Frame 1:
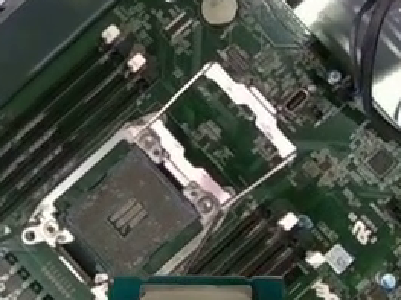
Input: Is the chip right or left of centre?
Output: left
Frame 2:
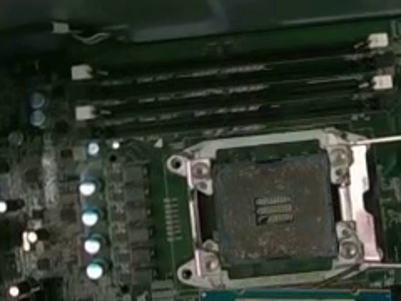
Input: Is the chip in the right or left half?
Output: right
